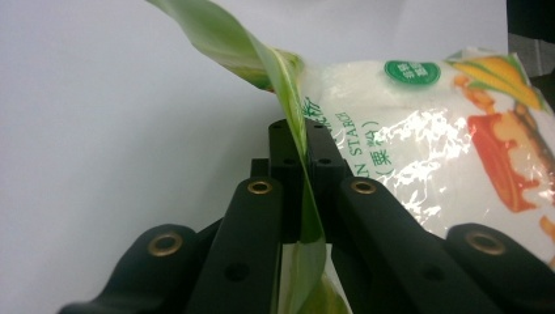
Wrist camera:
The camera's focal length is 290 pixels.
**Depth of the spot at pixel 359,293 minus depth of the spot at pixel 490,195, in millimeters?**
-50mm

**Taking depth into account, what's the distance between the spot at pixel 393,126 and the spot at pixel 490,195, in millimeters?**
49mm

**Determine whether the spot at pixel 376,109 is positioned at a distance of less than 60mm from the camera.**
No

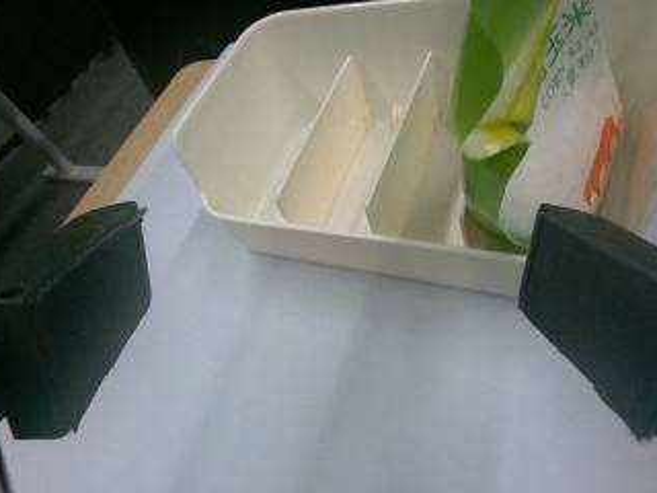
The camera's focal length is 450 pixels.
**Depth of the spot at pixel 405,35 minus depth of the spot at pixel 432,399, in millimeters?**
57mm

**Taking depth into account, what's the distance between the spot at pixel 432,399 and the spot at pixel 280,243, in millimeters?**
118mm

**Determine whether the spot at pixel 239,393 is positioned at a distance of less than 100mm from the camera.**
No

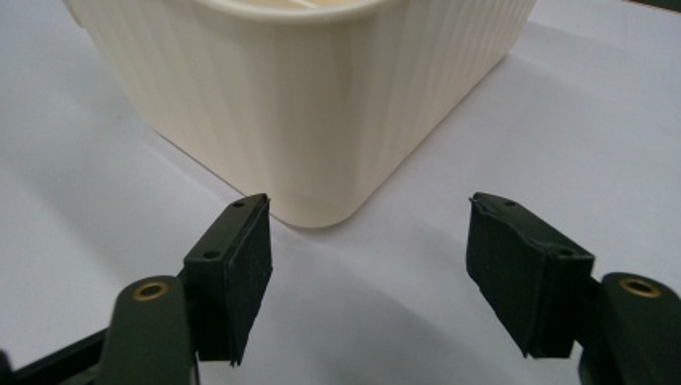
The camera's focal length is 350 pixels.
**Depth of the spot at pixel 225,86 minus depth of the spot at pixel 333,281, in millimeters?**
-35mm

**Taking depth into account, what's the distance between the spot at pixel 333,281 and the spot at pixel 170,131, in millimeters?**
99mm

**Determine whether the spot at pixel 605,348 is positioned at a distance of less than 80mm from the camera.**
Yes

